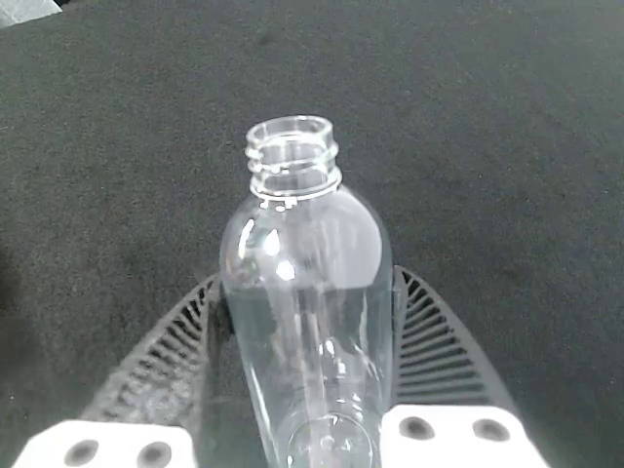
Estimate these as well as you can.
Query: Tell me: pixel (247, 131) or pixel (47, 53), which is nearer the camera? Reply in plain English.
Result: The closer one is pixel (247, 131).
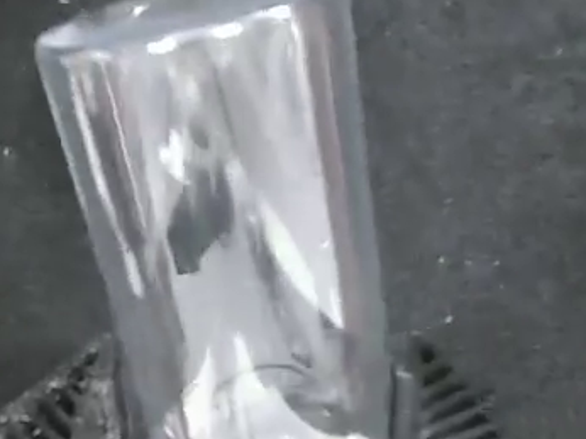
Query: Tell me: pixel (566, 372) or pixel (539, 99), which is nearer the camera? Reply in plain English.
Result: The closer one is pixel (539, 99).
